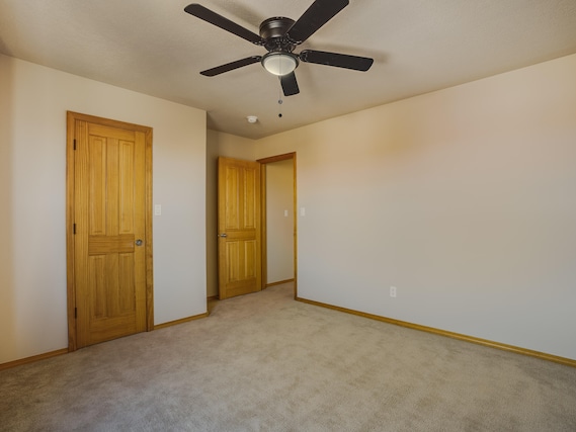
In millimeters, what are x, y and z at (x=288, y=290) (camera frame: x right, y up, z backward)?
(7, -1232, -4910)

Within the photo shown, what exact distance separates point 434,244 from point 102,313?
3.43m

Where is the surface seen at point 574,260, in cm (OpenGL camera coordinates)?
(234, -36, -234)

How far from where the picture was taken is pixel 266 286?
5155mm

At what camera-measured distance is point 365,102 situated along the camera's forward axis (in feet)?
11.3

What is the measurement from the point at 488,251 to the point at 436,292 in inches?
25.9

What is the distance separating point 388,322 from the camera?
11.1 ft

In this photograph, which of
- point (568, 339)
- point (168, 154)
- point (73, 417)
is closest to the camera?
point (73, 417)

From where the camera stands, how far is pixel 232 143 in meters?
4.82

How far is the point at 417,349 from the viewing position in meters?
2.69

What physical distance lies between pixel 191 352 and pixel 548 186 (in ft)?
11.2

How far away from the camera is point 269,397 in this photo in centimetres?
203

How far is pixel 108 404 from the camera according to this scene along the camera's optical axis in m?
2.00

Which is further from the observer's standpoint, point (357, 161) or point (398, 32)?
point (357, 161)

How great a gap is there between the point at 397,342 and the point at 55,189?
11.4ft

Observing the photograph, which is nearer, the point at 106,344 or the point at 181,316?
the point at 106,344

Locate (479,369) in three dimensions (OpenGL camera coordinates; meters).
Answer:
(1.52, -1.22, -2.31)

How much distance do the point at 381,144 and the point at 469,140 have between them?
0.94 metres

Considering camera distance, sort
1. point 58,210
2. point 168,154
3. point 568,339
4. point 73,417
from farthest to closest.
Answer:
point 168,154, point 58,210, point 568,339, point 73,417

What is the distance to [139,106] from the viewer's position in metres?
3.26

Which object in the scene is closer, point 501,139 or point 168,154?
point 501,139

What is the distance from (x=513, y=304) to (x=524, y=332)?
247mm

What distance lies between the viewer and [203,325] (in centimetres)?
342
